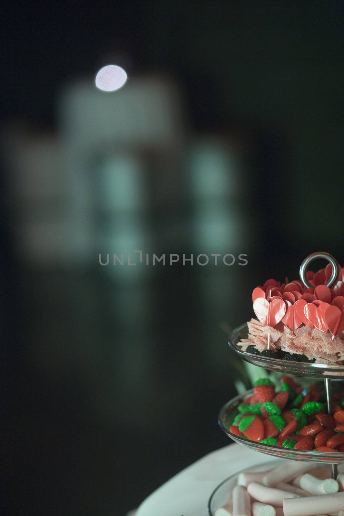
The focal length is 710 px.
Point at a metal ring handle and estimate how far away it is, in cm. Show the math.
Position in the image: (312, 259)
Edges: (299, 272), (337, 263)
Size in pixels = sqrt((337 - 299)^2 + (272 - 263)^2) = 39 px
Real size: about 5.0 cm
Distance = focal length * real size / size in pixels = 710 * 5.0 / 39 = 91.0 cm
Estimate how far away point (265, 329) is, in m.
0.90
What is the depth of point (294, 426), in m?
0.90
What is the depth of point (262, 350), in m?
0.88
